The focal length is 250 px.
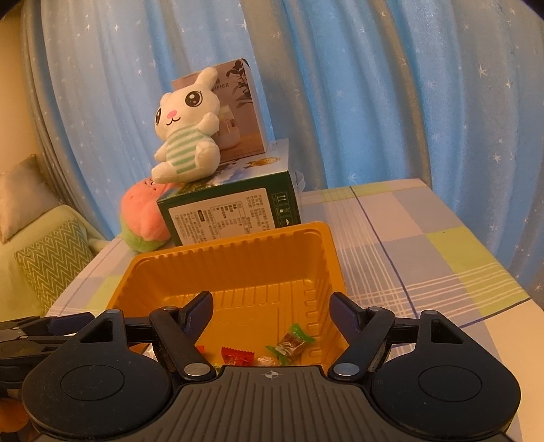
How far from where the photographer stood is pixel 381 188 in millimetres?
502

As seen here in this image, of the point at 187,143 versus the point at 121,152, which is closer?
the point at 187,143

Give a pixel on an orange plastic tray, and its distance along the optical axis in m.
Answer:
(238, 265), 0.312 m

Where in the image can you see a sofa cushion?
(51, 258)

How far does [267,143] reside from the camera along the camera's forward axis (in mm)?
482

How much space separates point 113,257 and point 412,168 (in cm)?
72.6

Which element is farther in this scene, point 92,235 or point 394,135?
point 92,235

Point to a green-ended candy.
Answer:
(292, 343)

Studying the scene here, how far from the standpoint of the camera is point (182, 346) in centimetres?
6.7

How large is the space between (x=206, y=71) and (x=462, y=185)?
66.4cm

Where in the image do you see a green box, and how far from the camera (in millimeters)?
[231, 214], 352 millimeters

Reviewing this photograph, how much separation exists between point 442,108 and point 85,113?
1312mm

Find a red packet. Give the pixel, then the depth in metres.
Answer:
(237, 355), 0.228 metres

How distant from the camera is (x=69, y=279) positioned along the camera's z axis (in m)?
0.882

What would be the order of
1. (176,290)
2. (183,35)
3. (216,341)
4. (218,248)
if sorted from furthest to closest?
(183,35), (176,290), (218,248), (216,341)

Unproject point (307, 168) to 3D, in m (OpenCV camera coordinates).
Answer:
(0.081, -0.153, 0.571)

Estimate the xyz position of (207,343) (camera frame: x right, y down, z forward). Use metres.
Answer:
(-0.073, 0.123, 0.265)

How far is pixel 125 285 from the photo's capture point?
28.6 centimetres

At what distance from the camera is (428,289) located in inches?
10.01

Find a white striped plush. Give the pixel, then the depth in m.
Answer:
[187,136], 0.337 m

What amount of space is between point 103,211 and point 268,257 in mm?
1226

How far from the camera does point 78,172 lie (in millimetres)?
1023

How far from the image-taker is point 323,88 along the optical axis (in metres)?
0.517
